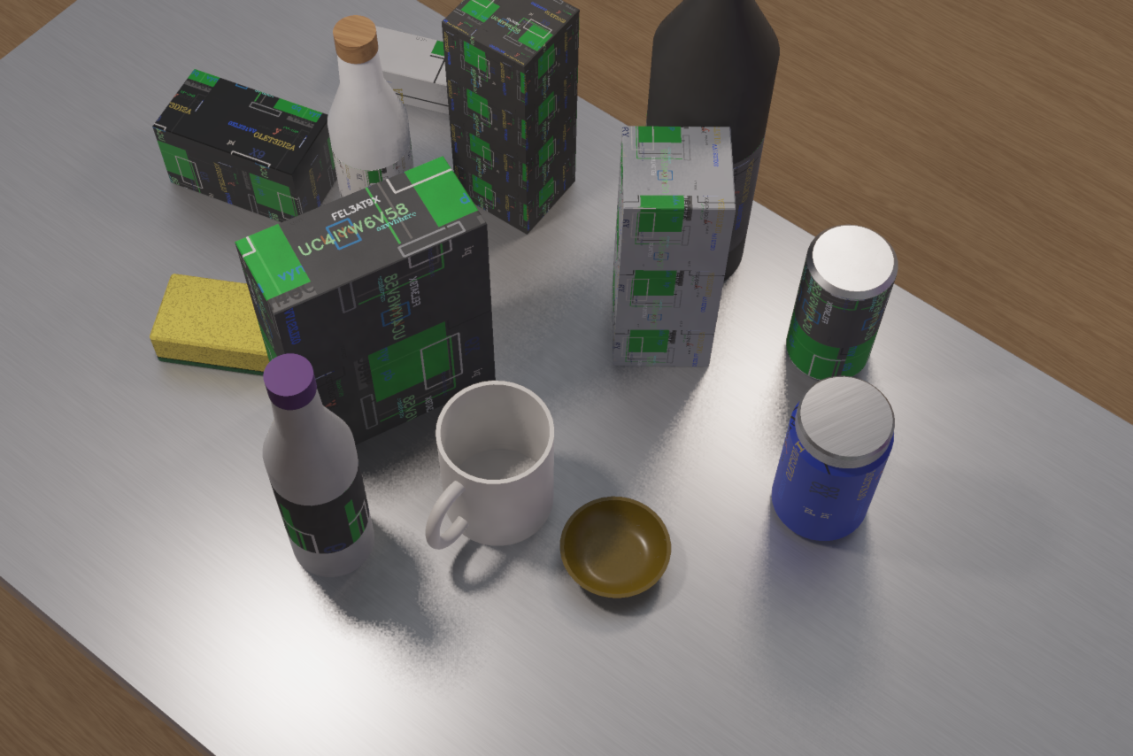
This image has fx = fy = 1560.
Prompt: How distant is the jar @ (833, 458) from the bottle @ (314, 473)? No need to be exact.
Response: roughly 34 cm

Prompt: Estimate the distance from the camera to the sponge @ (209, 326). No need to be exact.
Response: roughly 119 cm

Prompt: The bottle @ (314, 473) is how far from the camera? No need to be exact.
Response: roughly 100 cm

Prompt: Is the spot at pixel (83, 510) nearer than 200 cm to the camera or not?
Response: yes

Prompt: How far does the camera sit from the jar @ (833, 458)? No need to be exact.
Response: roughly 104 cm

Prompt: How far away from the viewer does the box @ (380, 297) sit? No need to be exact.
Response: roughly 104 cm

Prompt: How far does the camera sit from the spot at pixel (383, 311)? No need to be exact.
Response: roughly 106 cm

